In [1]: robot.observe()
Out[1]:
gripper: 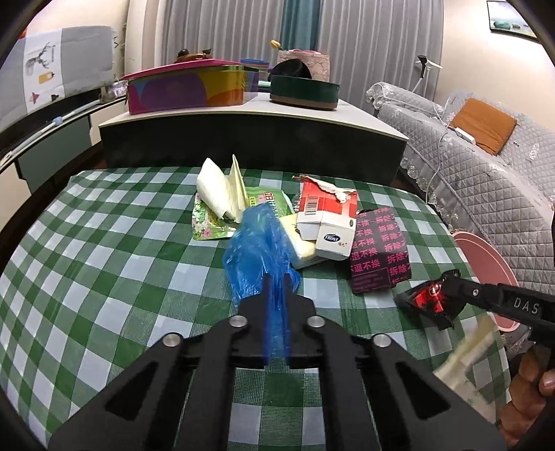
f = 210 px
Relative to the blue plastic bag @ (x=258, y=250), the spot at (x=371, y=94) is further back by 1.237 meters.
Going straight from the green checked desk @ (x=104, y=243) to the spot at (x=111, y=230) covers 0.022 meters.
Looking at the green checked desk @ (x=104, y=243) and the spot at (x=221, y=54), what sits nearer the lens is the green checked desk @ (x=104, y=243).
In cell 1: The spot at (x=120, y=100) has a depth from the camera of 1.042 meters.
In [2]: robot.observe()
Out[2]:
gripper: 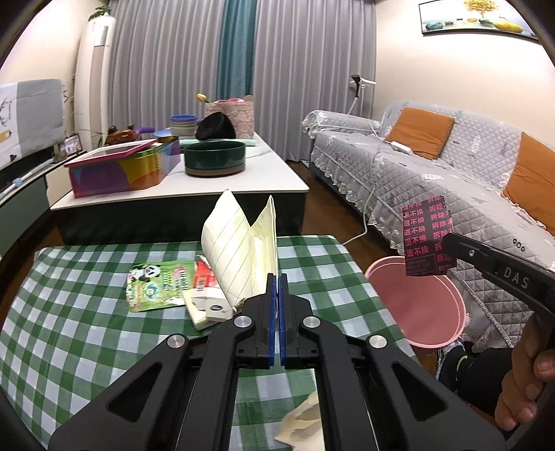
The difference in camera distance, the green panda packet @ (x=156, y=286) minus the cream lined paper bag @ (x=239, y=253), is 0.132 meters.
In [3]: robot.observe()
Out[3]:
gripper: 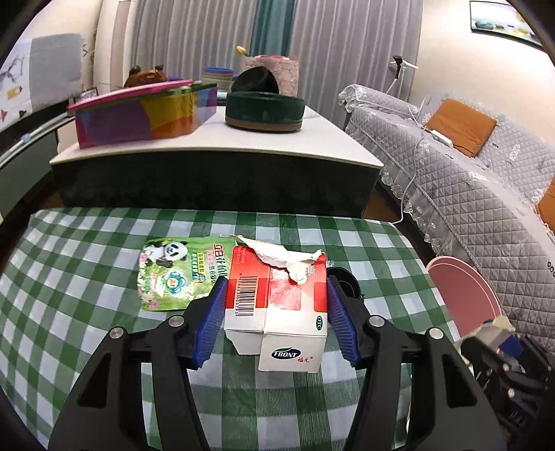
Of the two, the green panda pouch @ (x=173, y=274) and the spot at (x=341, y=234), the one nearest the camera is the green panda pouch @ (x=173, y=274).
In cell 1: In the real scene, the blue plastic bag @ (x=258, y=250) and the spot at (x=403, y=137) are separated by 0.318 meters, point to point.
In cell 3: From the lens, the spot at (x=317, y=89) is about 1.737 meters away.
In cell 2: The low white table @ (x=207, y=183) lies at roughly 0.388 meters from the camera.
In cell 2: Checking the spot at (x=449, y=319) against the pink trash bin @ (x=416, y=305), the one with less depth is the spot at (x=449, y=319).
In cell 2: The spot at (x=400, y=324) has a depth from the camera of 0.469 meters.
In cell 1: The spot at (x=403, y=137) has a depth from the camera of 0.293 meters.
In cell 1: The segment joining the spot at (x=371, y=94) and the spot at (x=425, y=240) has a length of 1.666 meters.
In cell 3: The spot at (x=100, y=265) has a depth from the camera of 0.196 meters.
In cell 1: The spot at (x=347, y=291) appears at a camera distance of 0.181 meters.
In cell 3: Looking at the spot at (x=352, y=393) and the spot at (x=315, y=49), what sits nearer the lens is the spot at (x=352, y=393).
